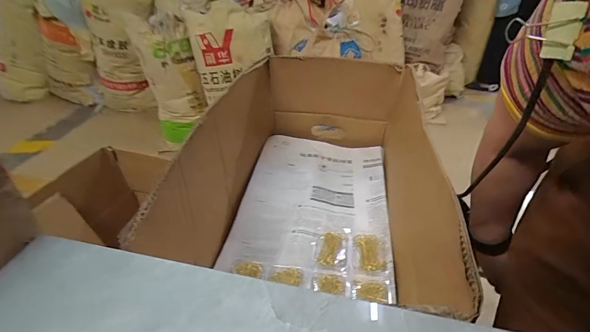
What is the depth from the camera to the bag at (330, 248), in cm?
59.0
